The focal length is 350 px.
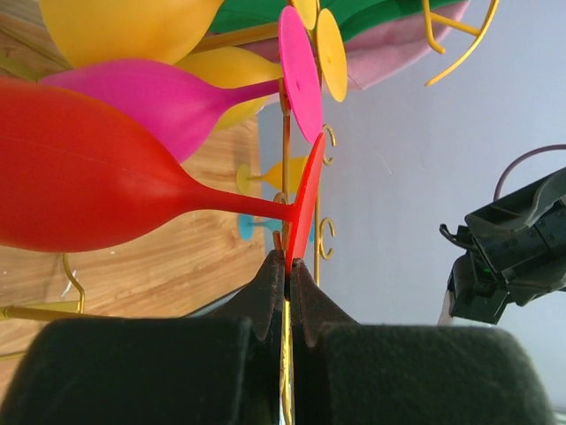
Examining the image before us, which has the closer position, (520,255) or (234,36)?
(234,36)

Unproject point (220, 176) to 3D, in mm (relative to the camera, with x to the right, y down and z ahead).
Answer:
(-145, -83, 740)

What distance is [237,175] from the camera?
803mm

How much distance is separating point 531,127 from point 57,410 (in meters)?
0.90

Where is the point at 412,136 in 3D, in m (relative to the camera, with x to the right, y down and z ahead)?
(0.295, -0.187, 0.817)

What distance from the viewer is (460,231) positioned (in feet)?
1.44

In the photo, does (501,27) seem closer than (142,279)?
No

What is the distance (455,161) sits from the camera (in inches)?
30.94

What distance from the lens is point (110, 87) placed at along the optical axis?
0.575 feet

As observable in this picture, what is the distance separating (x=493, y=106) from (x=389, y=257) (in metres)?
0.41

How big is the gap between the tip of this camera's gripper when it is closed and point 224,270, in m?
0.62

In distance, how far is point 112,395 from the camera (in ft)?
0.10

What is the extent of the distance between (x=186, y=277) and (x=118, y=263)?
0.507 ft

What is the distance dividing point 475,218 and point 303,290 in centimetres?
27.2

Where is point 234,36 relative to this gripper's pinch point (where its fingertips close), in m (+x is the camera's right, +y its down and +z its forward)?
(-0.042, -0.160, 0.122)

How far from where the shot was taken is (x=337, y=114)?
0.88 m

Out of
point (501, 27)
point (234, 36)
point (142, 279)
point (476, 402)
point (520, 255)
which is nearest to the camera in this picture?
point (476, 402)

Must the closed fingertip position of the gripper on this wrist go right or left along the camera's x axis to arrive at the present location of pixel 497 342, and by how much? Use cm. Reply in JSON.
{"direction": "right", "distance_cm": 2.1}

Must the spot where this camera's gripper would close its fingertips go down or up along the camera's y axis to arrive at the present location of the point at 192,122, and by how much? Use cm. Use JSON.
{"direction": "up", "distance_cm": 6.9}

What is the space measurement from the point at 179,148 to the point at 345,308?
31.87 inches

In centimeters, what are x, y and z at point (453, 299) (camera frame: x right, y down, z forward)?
(21.9, 11.2, 45.6)

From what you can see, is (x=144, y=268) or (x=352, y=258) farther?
(x=352, y=258)

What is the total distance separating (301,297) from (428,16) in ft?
1.27

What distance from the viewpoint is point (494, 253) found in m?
0.32

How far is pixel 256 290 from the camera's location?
9.8 centimetres

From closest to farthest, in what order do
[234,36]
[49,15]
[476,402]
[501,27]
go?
[476,402], [49,15], [234,36], [501,27]

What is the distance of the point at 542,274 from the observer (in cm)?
28.4
